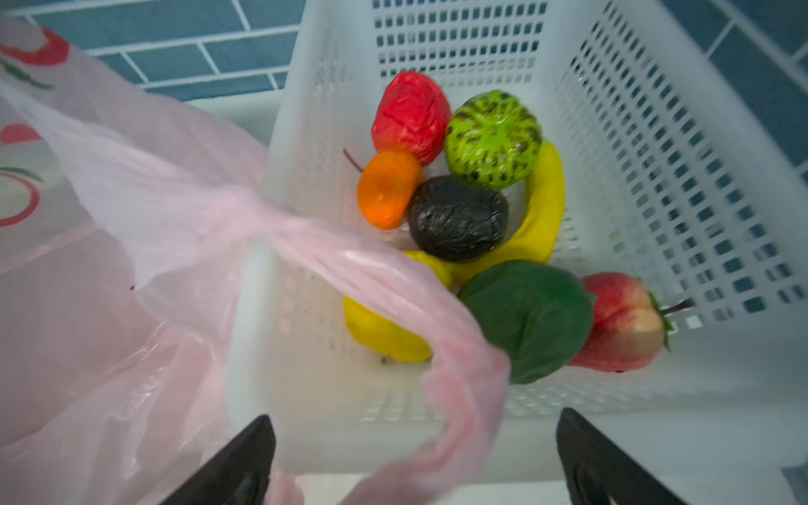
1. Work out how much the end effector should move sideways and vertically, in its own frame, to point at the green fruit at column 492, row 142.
0.063 m right / 0.066 m up
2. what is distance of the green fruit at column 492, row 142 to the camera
about 0.213 m
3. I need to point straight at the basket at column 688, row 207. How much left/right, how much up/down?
0.182 m right / 0.034 m up
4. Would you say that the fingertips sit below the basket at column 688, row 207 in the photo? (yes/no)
yes
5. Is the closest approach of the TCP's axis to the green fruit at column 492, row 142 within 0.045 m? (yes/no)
no
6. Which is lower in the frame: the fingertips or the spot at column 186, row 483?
the spot at column 186, row 483
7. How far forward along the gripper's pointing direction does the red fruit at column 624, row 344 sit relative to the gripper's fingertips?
about 0.068 m
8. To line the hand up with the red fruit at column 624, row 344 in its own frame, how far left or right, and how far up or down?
0.129 m right / 0.030 m down
